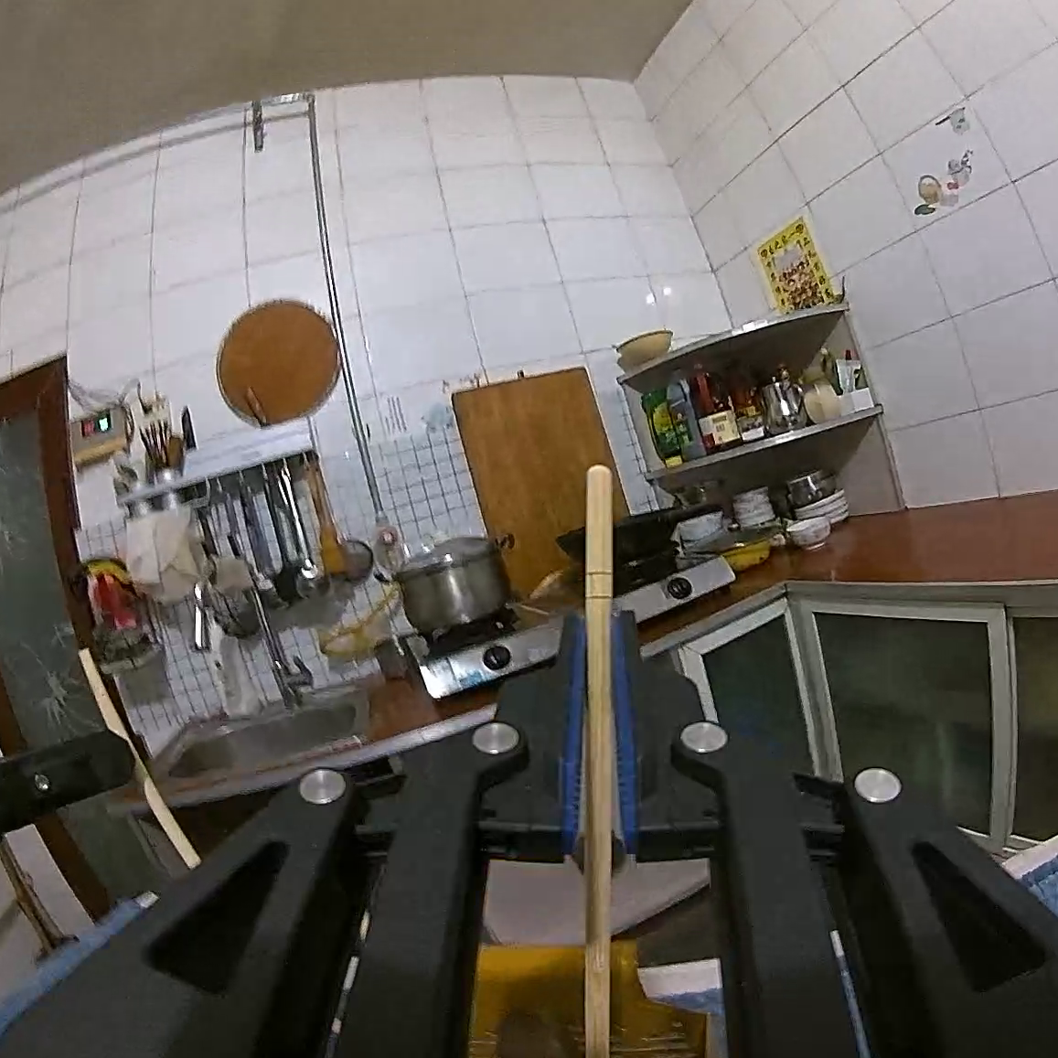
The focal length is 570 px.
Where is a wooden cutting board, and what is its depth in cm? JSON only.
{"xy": [534, 436], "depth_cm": 162.5}
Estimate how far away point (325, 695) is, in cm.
122.4
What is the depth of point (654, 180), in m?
1.971
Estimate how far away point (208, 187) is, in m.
1.314
